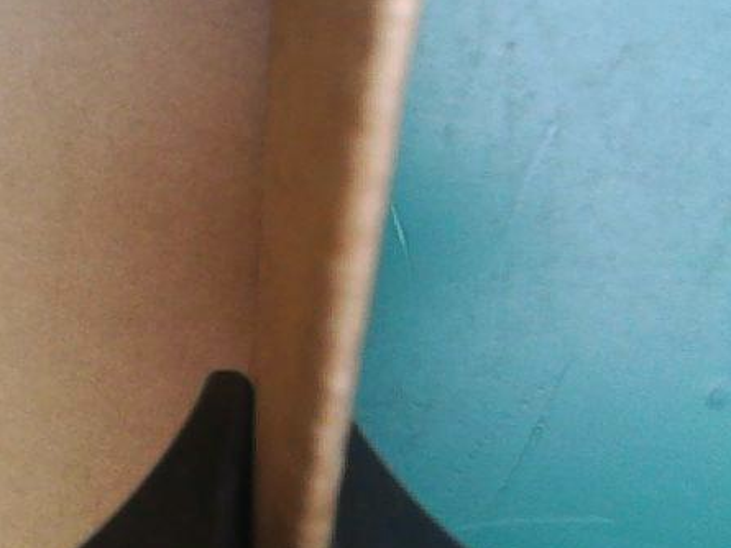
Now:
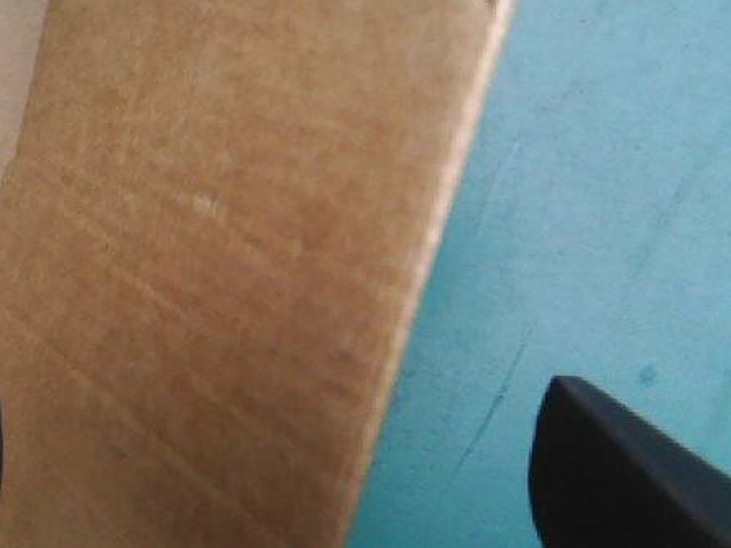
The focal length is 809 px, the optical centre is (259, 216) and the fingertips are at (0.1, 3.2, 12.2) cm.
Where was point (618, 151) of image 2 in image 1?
[682, 131]
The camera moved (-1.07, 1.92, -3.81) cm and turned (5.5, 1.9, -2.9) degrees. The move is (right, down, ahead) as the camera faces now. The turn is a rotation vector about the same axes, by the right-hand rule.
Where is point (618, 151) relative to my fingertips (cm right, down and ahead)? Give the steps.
Same point in image 1: (682, 131)
Lens distortion: small
Corrected for the turn = (682, 131) rotated by (-5.5, -1.9, 2.9) degrees = (648, 230)
Disparity in y = 230 - 151 = 79 px
Pixels from centre = 230 - 216 = 14 px
Depth = (focal length * move down - pixels from centre * move ahead) / disparity = (809 * 1.92 - 14 * (-3.81)) / 79 = (1553.28 - (-53.34)) / 79 = 1606.62 / 79 = 20.3 cm
Right of the camera = (x - centre x) * depth / focal length = (618 - 259) * 20.3 / 809 = 9.0 cm
Down from the camera = (y - centre y) * depth / focal length = (151 - 216) * 20.3 / 809 = -1.6 cm
From the fingertips = (right, down, depth) - fingertips = (9.0, -1.6, 20.3) - (0.1, 3.2, 12.2) = (8.9, -4.8, 8.1) cm
Between the fingers? no
